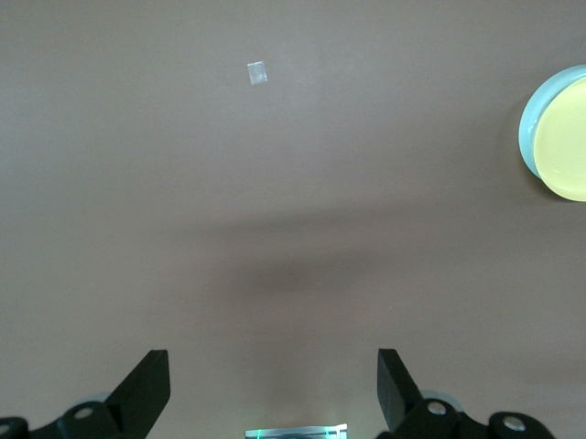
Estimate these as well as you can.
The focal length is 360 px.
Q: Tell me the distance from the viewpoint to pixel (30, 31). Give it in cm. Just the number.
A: 51.2
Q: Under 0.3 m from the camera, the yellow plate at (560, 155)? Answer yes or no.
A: No.
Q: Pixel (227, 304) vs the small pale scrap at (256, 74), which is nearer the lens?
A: small pale scrap at (256, 74)
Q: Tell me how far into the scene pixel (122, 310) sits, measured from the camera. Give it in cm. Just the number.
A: 62.7
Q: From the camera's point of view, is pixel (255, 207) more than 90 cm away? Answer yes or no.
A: No.
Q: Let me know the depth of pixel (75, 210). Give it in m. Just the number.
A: 0.581
